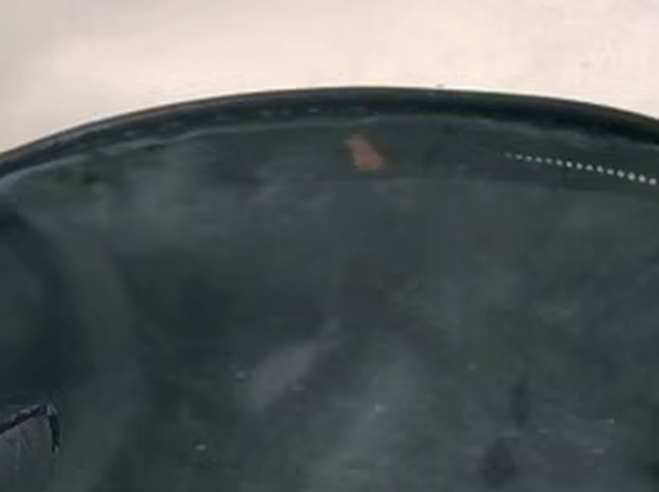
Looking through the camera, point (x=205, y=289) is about 5 inches away.
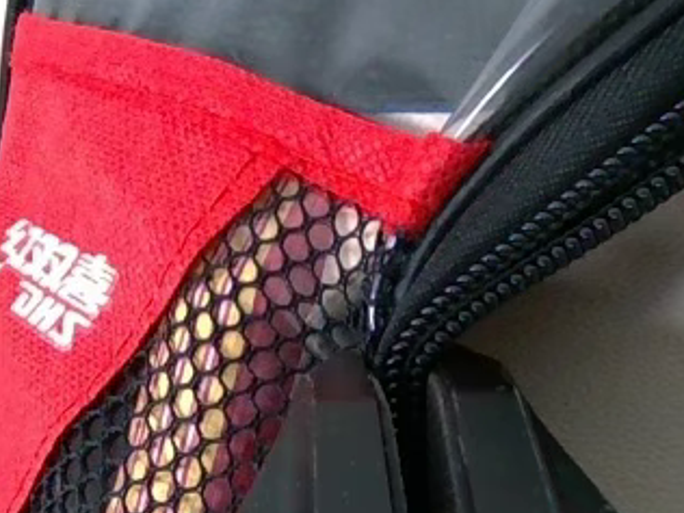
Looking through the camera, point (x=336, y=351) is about 4 inches away.
